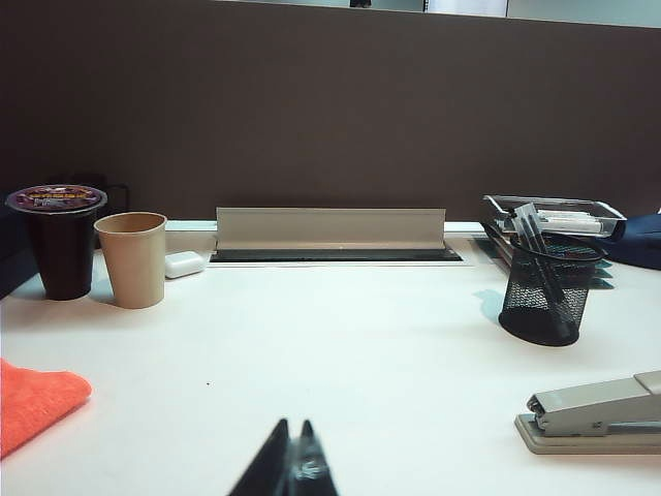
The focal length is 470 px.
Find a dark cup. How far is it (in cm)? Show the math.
Pixel: (59, 240)
Opposite edges: (56, 185), (56, 300)
Apparent size = 300 - 185 = 115 px
Actual size ~ 13.2 cm
Distance from the camera = focal length * actual size / apparent size = 470 * 13.2 / 115 = 53.9 cm
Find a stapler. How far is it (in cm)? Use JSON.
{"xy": [599, 411], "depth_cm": 34.6}
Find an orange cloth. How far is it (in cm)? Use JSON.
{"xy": [32, 403], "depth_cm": 35.4}
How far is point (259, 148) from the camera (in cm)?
73.5
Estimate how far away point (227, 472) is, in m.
0.322
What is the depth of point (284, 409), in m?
0.384
